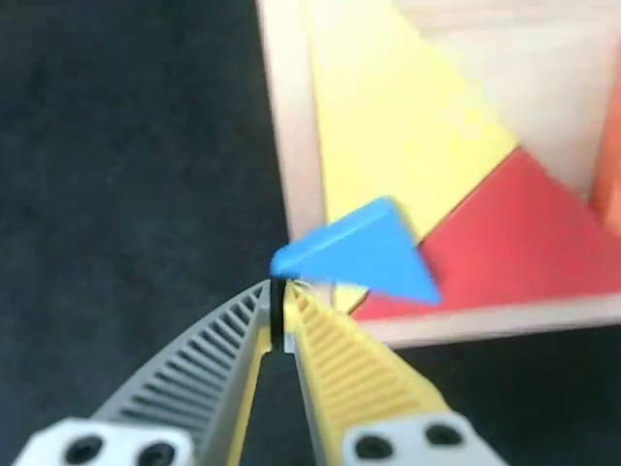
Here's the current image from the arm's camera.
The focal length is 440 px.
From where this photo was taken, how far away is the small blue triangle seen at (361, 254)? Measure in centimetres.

roughly 12.3 cm

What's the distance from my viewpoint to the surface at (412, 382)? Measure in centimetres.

roughly 8.7 cm

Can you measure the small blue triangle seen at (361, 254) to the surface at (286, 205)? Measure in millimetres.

roughly 26 mm

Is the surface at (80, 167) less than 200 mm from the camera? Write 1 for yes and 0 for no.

1

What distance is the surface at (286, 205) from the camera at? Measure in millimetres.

roughly 128 mm

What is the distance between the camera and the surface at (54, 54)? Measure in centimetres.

roughly 11.3 cm

